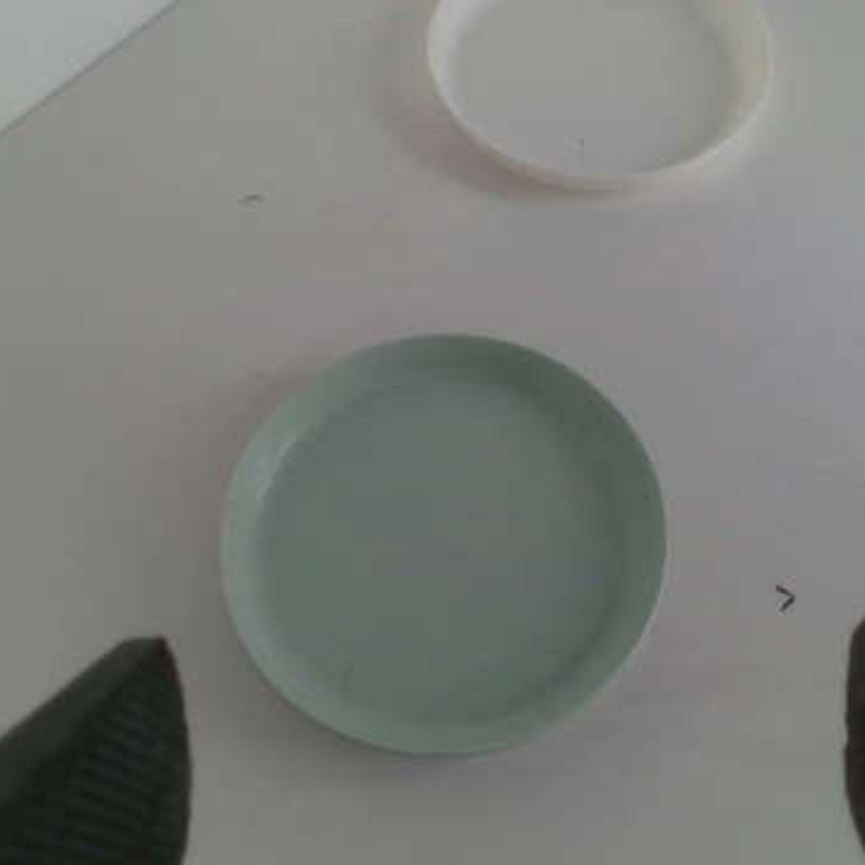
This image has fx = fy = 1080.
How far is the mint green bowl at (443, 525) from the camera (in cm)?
46.4
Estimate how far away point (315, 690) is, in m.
0.44
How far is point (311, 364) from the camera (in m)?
0.54
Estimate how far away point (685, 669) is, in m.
0.45
